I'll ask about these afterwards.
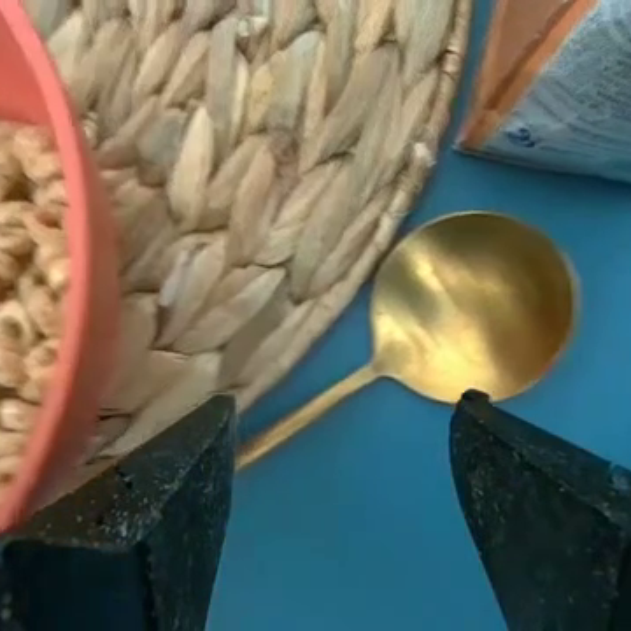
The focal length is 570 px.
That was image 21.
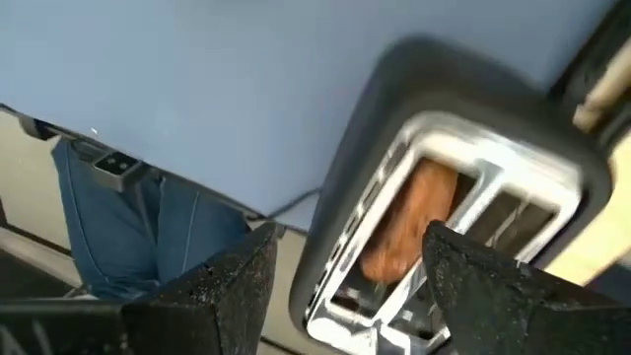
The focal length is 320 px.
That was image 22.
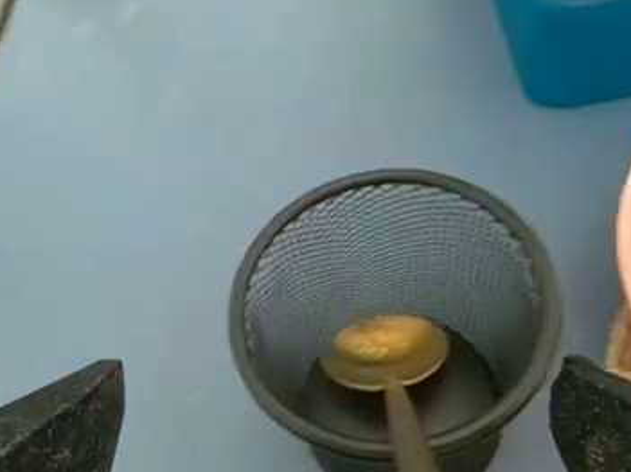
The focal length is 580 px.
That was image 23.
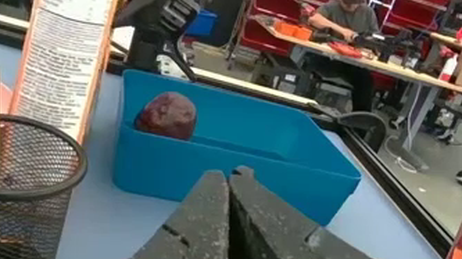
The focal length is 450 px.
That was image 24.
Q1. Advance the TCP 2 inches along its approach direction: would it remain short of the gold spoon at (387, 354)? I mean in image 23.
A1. Yes.

